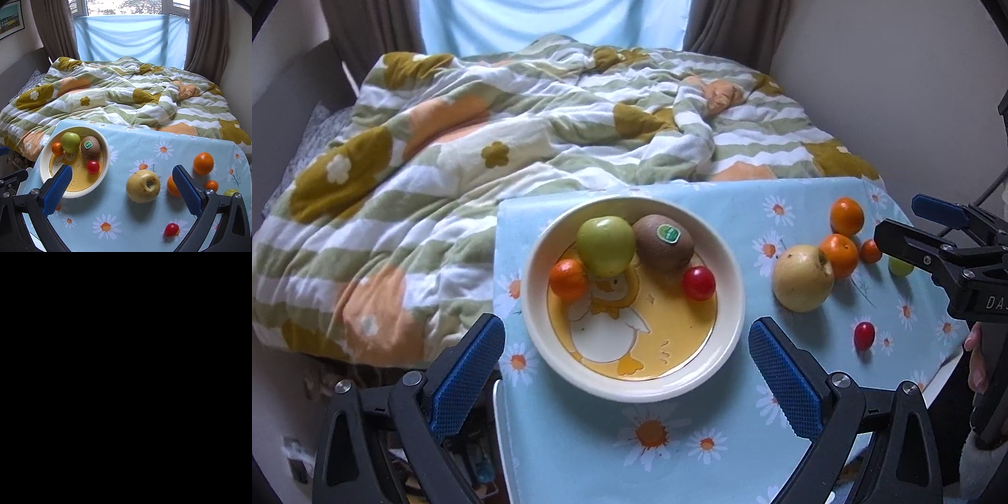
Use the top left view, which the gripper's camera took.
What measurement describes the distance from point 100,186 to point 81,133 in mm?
158

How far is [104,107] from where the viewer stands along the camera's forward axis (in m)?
0.696

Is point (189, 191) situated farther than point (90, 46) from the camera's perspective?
No

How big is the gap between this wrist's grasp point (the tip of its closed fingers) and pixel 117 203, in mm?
159

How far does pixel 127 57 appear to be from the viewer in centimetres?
112.9

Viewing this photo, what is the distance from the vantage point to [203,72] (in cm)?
105.4

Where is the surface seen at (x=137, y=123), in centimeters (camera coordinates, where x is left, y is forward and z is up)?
(-5.2, 53.4, 1.2)

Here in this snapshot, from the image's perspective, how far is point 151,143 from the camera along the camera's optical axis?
0.321m

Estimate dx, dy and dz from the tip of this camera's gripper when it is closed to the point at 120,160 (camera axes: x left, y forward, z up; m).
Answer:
(0.011, 0.165, -0.044)

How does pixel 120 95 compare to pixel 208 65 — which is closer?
pixel 120 95

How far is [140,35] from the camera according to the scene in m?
1.055

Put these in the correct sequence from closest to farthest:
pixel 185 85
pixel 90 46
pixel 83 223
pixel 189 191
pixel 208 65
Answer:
pixel 189 191
pixel 83 223
pixel 185 85
pixel 208 65
pixel 90 46

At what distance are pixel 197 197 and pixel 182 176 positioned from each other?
0.029m

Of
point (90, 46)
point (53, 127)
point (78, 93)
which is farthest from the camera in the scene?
point (90, 46)

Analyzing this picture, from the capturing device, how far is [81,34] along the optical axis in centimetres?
107.6

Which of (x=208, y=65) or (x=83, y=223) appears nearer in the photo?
(x=83, y=223)

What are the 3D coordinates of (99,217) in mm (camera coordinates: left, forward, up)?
(57, 201, -200)

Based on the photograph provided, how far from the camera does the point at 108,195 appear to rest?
23.4 cm

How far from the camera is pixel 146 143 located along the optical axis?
0.321m

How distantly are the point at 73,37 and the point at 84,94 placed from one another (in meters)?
0.910

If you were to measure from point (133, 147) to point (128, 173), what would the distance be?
7.4cm

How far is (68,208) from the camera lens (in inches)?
8.21

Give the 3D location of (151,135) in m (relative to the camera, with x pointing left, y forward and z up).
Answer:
(-0.073, 0.338, -0.028)

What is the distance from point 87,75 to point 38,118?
0.460 metres

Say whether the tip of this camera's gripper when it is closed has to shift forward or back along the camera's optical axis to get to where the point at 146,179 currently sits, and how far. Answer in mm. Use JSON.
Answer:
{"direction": "forward", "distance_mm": 75}

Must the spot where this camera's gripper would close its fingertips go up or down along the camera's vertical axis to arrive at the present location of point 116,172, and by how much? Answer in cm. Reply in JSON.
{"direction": "down", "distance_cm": 6.8}

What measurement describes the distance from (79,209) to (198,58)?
1.471 meters
